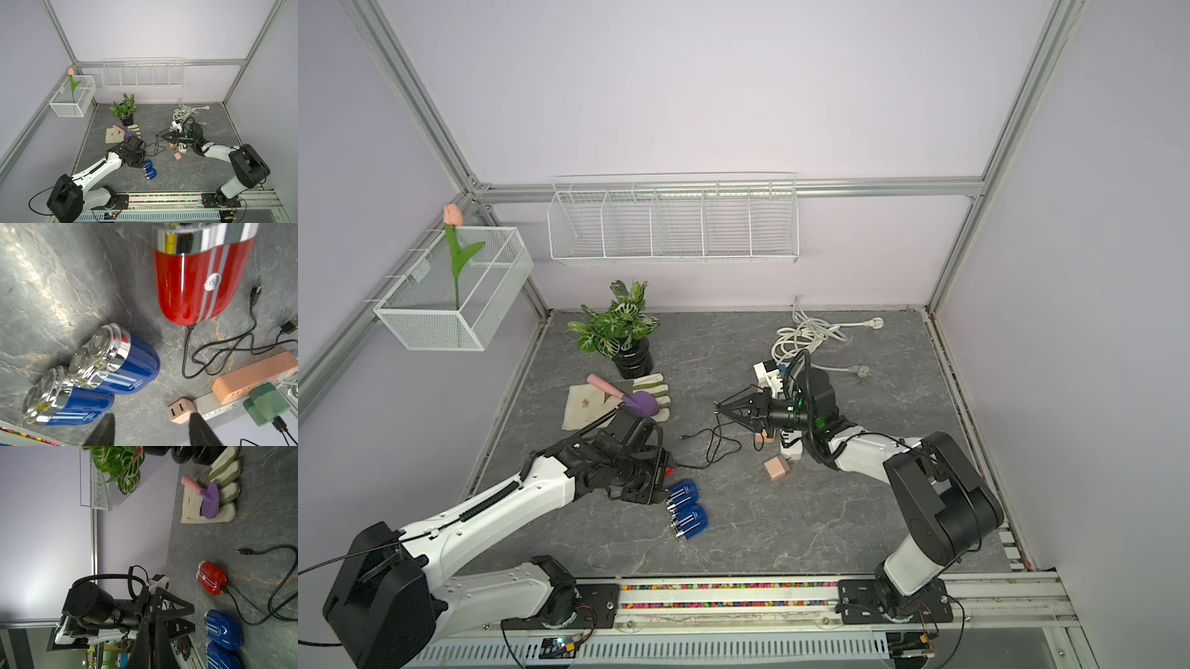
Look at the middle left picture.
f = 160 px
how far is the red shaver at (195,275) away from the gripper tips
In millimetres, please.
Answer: approximately 84 millimetres
